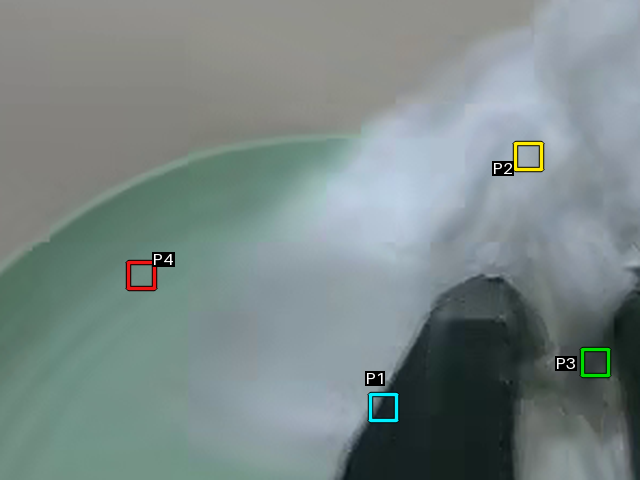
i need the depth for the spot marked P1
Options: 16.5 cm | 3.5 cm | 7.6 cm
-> 7.6 cm
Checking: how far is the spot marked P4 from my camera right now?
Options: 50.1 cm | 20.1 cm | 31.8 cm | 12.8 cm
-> 20.1 cm
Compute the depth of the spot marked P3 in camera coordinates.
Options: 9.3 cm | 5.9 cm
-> 9.3 cm
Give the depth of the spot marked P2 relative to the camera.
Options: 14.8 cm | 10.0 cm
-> 10.0 cm
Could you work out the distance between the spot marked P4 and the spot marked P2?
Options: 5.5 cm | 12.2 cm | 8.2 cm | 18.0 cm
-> 12.2 cm
